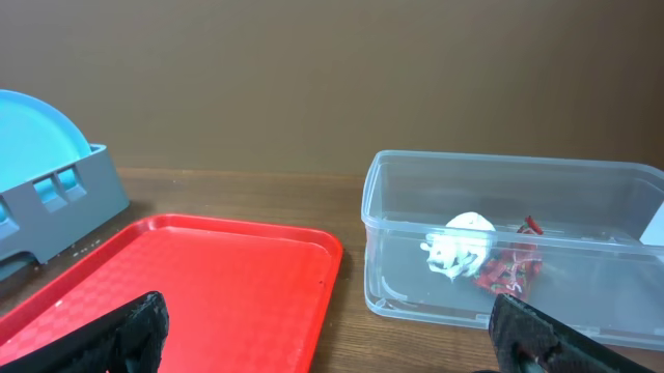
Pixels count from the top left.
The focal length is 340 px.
Question: Tell me if the spot at (223, 124) is beyond 30cm from the camera. Yes or no?
Answer: Yes

Question: How far off is the spot at (646, 26) from whoever took this picture in centimeters? Just the number.
Answer: 46.4

Question: How far does the spot at (522, 346) sit from the spot at (223, 124) in centimeters? Just the number.
Answer: 62.1

